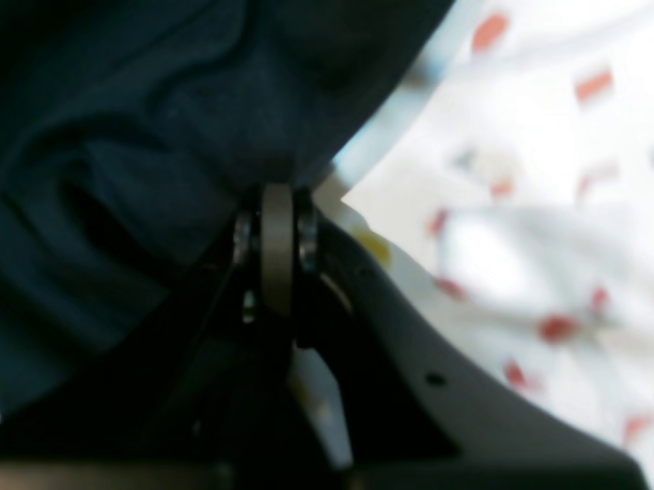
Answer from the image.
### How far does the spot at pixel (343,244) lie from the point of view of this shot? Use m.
about 0.094 m

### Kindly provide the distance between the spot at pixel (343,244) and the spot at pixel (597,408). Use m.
about 0.082 m

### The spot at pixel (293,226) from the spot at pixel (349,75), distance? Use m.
about 0.041 m

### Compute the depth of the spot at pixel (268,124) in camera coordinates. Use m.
about 0.104 m

